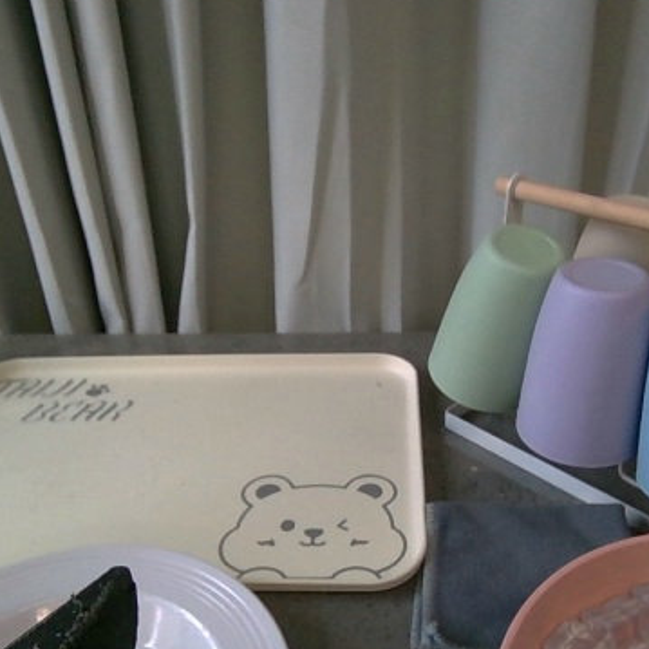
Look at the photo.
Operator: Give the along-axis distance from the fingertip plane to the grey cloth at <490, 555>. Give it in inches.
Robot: 9.9 in.
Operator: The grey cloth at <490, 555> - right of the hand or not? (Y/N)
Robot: Y
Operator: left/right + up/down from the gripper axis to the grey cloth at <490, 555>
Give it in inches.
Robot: 2.3 in to the right; 8.0 in down.
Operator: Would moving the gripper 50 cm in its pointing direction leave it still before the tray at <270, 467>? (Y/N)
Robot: N
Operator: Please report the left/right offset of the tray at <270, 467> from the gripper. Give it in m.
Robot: 0.085 m to the left.
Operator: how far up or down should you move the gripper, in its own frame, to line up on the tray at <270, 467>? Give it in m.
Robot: 0.212 m down.
